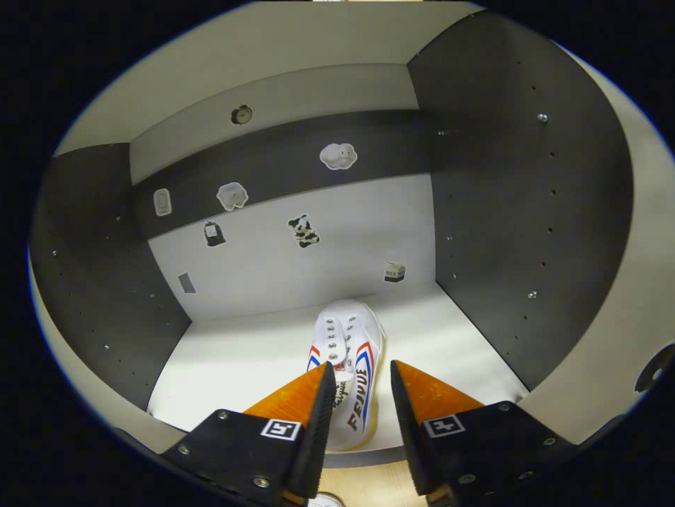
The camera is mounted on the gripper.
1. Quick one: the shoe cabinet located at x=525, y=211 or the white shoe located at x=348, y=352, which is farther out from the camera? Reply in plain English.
The white shoe is deeper.
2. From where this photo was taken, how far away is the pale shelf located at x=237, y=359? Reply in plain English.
29.4 centimeters, roughly.
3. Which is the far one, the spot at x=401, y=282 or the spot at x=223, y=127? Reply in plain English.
I think the spot at x=401, y=282.
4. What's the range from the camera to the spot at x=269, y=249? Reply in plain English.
Depth: 34.7 centimeters.
